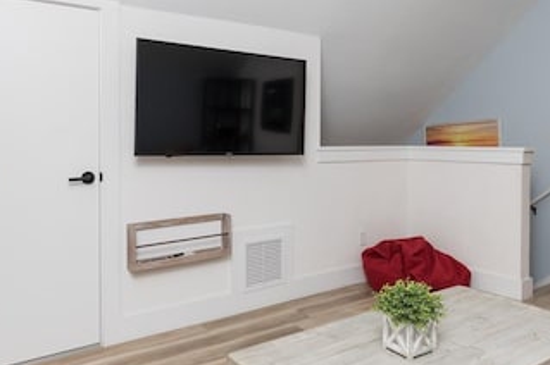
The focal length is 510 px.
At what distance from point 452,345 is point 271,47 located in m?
2.44

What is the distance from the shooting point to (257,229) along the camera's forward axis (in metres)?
3.57

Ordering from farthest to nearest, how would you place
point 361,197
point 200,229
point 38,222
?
point 361,197 > point 200,229 > point 38,222

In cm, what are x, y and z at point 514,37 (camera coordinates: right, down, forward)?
(225, -137, 447)

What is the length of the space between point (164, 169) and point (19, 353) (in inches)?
46.4

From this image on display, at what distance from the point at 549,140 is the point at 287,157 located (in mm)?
2424

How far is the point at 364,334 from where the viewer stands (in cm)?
186

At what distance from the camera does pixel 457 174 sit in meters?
3.83

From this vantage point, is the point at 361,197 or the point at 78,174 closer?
the point at 78,174

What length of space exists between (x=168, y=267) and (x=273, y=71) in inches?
55.5

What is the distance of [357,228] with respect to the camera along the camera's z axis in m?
4.04

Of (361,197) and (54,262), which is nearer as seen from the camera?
(54,262)

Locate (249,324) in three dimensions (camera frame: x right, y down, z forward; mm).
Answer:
(-138, 869, 3306)

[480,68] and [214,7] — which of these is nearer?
[214,7]

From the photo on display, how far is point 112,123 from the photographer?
9.90ft

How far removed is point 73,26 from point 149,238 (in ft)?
4.12

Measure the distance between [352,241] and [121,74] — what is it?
2090 mm

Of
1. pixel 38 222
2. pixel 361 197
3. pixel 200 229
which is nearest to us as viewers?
pixel 38 222

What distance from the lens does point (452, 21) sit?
4.11m

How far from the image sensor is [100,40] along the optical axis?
116 inches

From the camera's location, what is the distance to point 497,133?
15.2 ft

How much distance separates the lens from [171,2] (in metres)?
3.10

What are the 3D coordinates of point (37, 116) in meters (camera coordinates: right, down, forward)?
(-1.19, -0.35, 2.80)
